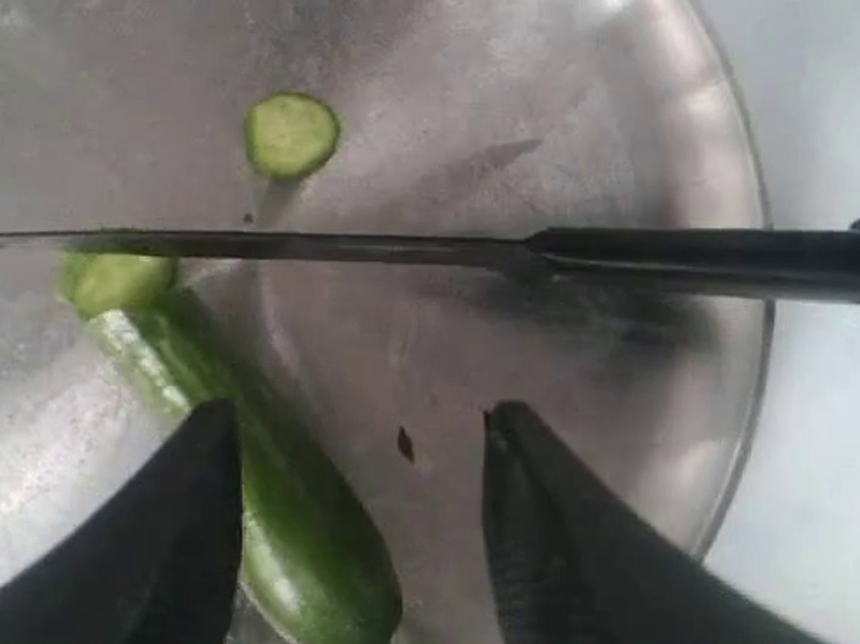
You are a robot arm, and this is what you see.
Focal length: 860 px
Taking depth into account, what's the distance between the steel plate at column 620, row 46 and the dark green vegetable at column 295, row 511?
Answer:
14.5 cm
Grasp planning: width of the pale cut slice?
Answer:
2.3 cm
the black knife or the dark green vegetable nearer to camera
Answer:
the dark green vegetable
